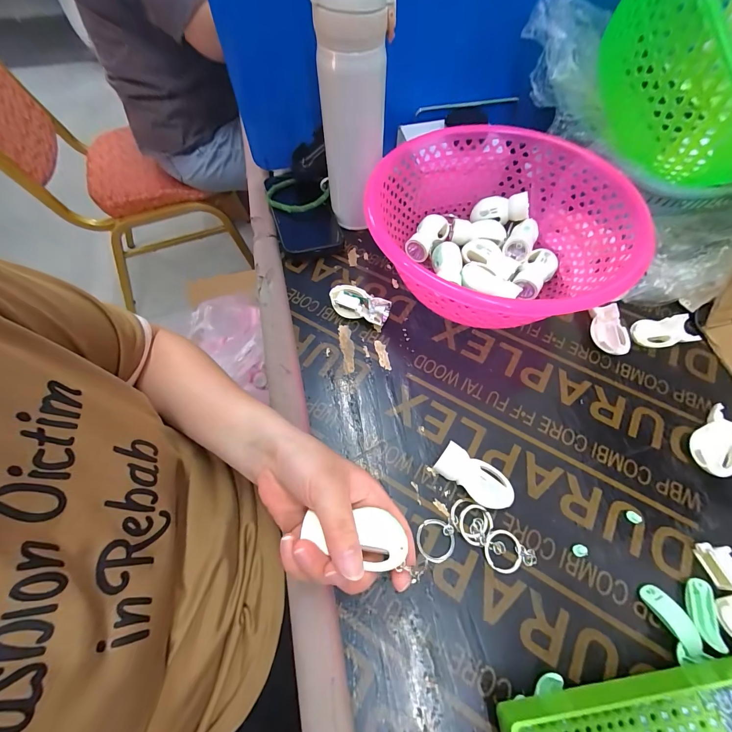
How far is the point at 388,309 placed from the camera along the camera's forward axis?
0.354 m

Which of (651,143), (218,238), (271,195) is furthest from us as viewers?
(218,238)

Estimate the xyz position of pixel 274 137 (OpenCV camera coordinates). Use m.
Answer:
(-0.124, -0.309, 0.446)

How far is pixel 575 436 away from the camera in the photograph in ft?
0.986

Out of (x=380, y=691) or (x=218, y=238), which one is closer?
(x=380, y=691)

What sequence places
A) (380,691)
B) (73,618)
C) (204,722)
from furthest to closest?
1. (204,722)
2. (380,691)
3. (73,618)

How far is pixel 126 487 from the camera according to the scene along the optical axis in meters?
0.221

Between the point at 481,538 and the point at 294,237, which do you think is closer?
the point at 481,538

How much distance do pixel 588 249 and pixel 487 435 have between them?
23.4 centimetres

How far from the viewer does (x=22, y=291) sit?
0.215 meters

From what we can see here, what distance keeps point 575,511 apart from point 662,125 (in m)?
0.342

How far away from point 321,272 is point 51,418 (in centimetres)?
28.2

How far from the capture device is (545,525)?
267mm

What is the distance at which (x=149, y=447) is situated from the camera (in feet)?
0.802

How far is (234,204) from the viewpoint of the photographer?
1.298 m

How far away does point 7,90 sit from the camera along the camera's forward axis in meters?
0.808

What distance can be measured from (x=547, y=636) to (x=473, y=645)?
5.3 cm

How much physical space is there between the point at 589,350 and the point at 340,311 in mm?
266

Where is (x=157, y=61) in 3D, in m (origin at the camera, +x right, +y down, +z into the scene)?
(-0.435, -0.632, 0.685)

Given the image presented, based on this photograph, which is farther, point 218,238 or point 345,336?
point 218,238

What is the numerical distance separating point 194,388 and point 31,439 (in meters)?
0.136

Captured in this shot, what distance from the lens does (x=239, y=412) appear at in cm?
27.8

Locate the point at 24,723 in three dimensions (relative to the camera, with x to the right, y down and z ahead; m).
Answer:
(-0.149, 0.156, 0.144)
